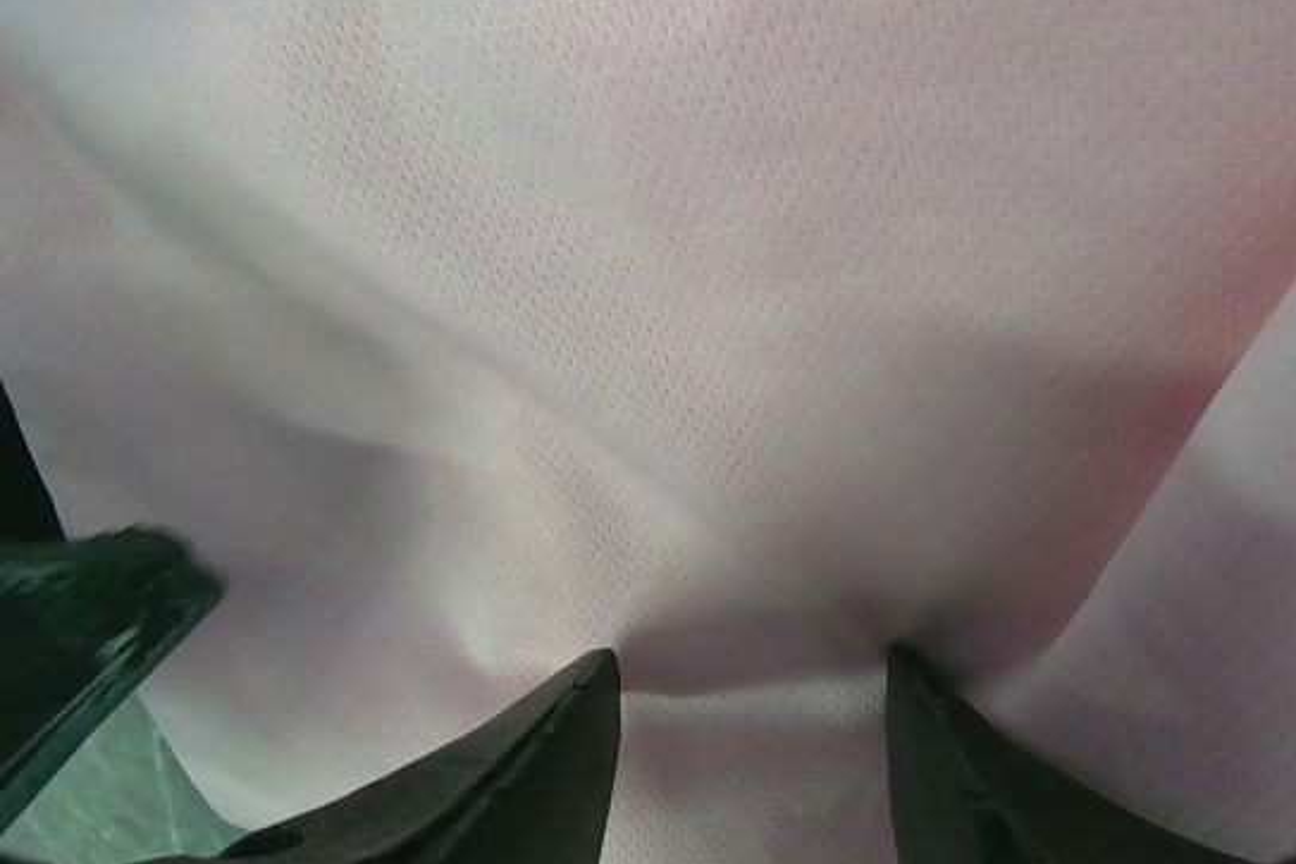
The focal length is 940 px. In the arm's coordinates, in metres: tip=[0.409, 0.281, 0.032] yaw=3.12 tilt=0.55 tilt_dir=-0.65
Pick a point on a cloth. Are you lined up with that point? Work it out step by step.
Cloth: pixel (1058, 340)
Where the gripper would land: (759, 660)
Offset right in the image ≈ 0.038 m
Offset up in the image ≈ 0.058 m
Image right, in the arm's axes = (cos(yaw), sin(yaw)) = (cos(3.12), sin(3.12)) = (-1.000, 0.022)
Image up, in the arm's axes = (-sin(yaw), cos(yaw)) = (-0.022, -1.000)
Move = offset right × image right + offset up × image up = 0.038 × (-1.000, 0.022) + 0.058 × (-0.022, -1.000) = (-0.039, -0.057) m
New position = tip + move = (0.409, 0.281) + (-0.039, -0.057) = (0.370, 0.224) m
Length of the move = √((-0.039)² + (-0.057)²) = 0.069 m
Lined up (within 0.02 m)? 0.069 ≥ 0.02, so no
